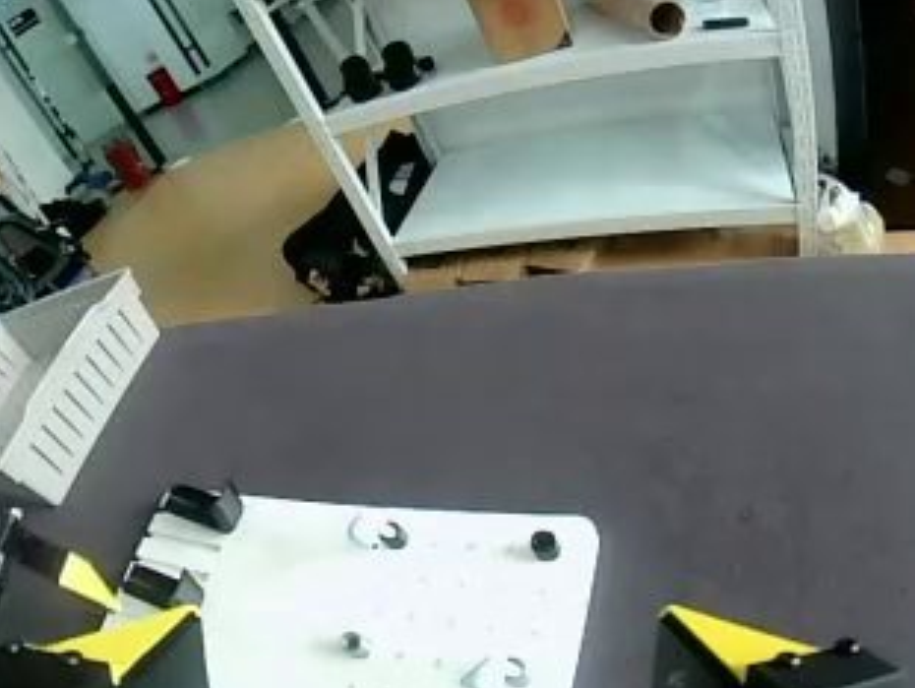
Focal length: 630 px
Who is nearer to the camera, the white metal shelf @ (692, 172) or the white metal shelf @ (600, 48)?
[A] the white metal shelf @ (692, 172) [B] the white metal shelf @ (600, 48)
B
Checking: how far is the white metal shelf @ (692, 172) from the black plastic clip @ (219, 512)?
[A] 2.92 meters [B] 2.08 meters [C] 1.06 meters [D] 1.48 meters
D
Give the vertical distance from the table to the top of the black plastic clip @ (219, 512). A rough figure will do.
0.03 meters
